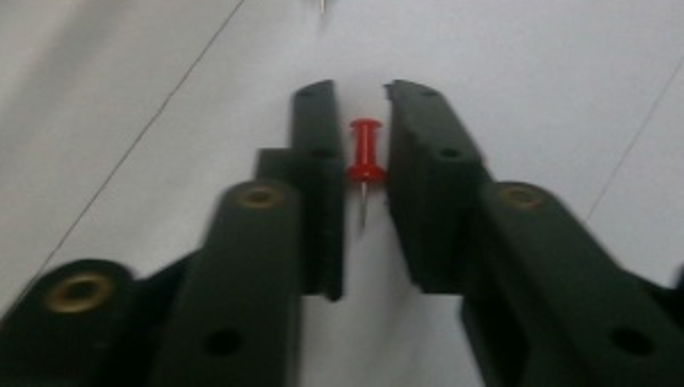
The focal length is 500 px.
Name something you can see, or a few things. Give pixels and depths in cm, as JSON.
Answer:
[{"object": "red push pin", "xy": [365, 153], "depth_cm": 9.9}]

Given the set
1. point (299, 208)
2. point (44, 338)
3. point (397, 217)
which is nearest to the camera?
point (44, 338)

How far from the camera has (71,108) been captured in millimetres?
107

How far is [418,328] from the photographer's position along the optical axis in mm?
109

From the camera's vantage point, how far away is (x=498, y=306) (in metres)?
0.07

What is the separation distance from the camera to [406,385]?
0.11m

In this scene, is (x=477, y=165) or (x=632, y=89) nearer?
(x=477, y=165)

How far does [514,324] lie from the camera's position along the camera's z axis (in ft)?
0.23

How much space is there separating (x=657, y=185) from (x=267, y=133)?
0.09 m

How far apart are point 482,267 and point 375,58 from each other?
2.21 inches

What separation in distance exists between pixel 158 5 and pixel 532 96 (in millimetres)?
88

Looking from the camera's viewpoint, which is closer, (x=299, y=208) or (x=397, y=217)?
(x=299, y=208)

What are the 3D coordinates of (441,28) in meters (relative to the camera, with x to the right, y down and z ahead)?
(0.023, -0.038, 0.113)

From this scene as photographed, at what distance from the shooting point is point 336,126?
3.55 inches

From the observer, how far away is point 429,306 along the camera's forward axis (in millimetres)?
110

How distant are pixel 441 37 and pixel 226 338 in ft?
0.28

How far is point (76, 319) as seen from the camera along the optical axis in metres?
0.06

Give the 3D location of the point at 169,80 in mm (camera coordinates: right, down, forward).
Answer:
(-39, -25, 109)
